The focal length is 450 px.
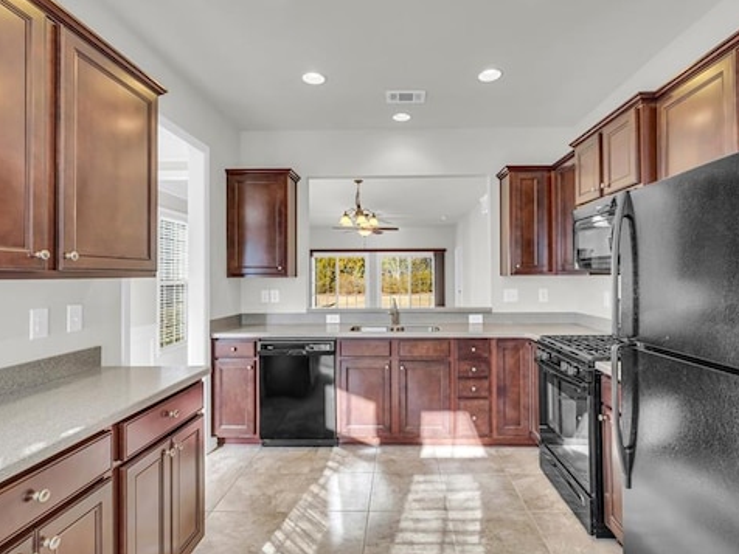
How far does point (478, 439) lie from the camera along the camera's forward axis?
3.62 metres

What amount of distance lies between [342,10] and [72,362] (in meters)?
2.16

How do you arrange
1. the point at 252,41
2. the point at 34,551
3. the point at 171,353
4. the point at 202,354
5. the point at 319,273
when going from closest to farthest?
the point at 34,551 → the point at 252,41 → the point at 202,354 → the point at 171,353 → the point at 319,273

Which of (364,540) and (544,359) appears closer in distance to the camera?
(364,540)

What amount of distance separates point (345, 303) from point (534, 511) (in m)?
8.13

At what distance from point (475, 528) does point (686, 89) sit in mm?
2455

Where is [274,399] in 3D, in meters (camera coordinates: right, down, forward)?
(-0.77, 0.99, 3.70)

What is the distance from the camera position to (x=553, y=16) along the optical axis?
7.57 feet

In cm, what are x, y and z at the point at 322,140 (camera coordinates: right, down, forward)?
(-45, -131, 426)

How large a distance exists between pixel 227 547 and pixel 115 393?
1.12 metres

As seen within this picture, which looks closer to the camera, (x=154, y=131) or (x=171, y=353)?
(x=154, y=131)

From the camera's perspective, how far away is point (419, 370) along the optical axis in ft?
12.0

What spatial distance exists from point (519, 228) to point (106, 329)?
3.12 metres

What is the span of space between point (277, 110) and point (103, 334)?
2.29 meters

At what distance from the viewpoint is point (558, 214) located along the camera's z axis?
373 centimetres

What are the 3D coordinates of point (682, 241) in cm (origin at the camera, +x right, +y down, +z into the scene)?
(88, -10, 122)

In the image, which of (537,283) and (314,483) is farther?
(537,283)

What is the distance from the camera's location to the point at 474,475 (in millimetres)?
3130

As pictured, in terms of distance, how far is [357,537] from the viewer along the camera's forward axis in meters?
2.40

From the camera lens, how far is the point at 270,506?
2.76m

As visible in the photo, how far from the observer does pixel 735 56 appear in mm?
1649

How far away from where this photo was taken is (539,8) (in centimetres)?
224

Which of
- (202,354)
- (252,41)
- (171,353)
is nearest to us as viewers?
(252,41)
